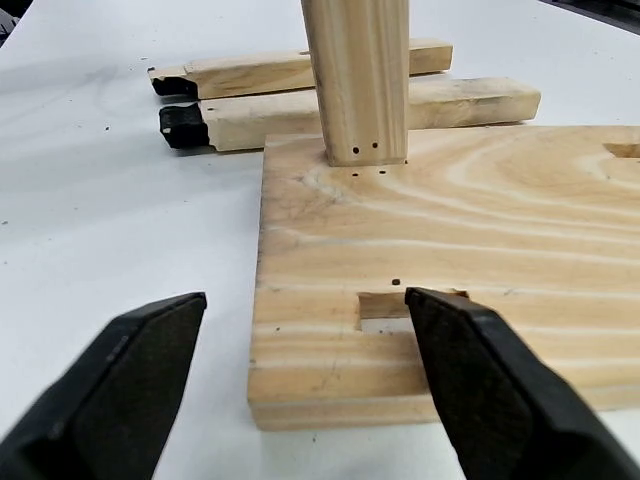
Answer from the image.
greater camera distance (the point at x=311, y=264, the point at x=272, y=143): the point at x=272, y=143
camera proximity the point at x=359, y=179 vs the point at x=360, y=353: the point at x=360, y=353
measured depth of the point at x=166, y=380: 0.076 m
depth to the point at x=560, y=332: 0.100 m
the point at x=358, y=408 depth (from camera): 0.093 m
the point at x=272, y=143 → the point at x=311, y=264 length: 0.099 m
